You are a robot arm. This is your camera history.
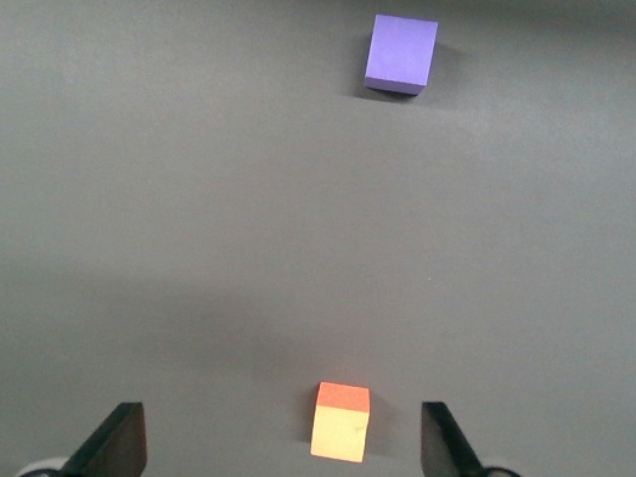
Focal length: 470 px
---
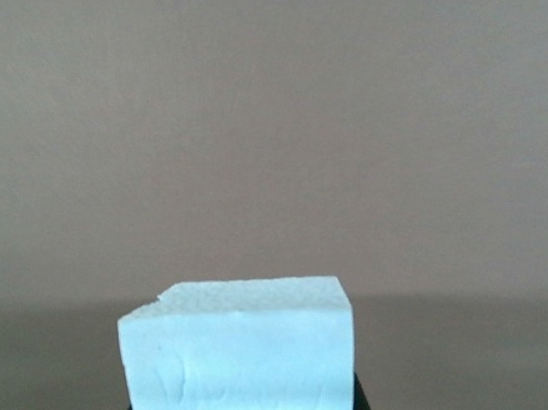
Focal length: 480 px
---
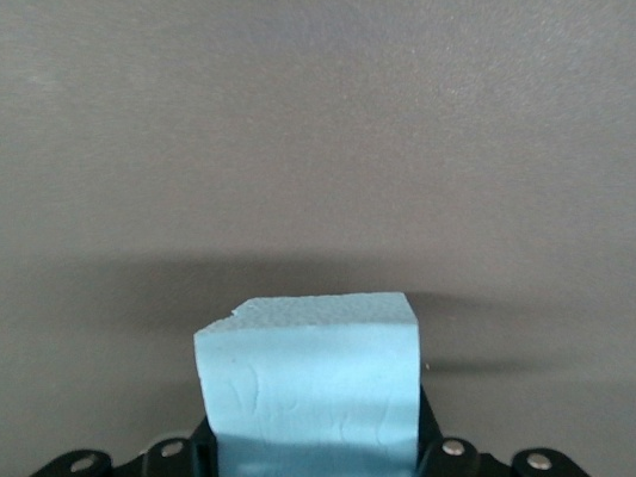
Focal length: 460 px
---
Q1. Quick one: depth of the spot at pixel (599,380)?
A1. 172 millimetres

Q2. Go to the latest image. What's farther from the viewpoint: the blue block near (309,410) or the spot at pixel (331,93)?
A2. the spot at pixel (331,93)

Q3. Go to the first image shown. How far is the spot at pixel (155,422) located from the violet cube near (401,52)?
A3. 530 millimetres

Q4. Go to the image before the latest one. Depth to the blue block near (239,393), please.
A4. 136 millimetres

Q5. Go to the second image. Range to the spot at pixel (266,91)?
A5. 289 millimetres

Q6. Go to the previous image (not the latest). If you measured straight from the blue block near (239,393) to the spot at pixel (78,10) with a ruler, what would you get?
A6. 253 millimetres

